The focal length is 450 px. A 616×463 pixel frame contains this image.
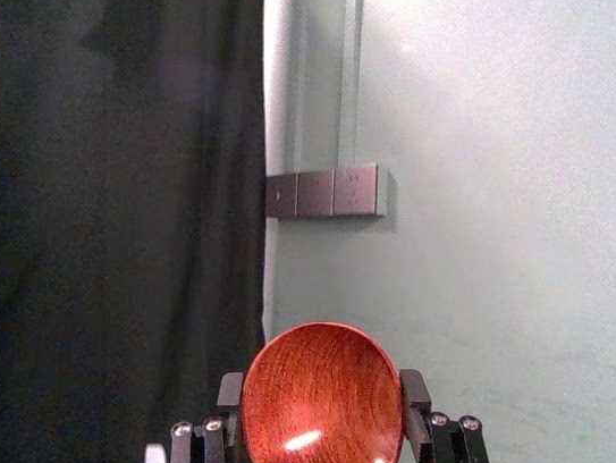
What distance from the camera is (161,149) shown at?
831 millimetres

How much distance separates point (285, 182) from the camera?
2.883 ft

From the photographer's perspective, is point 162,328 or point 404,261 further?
point 162,328

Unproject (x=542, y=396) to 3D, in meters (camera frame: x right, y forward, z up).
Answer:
(0.319, 0.619, -0.224)

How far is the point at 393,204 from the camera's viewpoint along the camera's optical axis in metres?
0.777

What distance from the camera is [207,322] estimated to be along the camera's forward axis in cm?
87.9

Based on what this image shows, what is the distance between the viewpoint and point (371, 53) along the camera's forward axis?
82.5cm

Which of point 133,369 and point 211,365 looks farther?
point 211,365

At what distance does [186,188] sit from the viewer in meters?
0.860

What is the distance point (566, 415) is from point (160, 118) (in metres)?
0.802

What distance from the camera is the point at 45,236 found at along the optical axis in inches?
28.49

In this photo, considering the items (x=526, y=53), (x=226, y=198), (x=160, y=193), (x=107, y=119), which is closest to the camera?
(x=526, y=53)

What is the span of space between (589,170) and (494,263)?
0.575 ft

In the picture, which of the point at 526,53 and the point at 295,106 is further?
the point at 295,106

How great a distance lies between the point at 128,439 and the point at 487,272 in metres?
0.688

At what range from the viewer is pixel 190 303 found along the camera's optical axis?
0.867 m

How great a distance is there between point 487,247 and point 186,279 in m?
0.541

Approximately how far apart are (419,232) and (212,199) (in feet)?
1.336

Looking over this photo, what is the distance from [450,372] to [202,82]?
695 mm

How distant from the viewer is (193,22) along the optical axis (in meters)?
0.863

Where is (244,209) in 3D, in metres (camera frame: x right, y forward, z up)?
(-0.130, 0.910, 0.045)

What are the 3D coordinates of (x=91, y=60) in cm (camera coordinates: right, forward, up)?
(-37.7, 75.3, 29.7)

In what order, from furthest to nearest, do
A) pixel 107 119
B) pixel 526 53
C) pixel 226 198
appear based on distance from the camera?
pixel 226 198
pixel 107 119
pixel 526 53
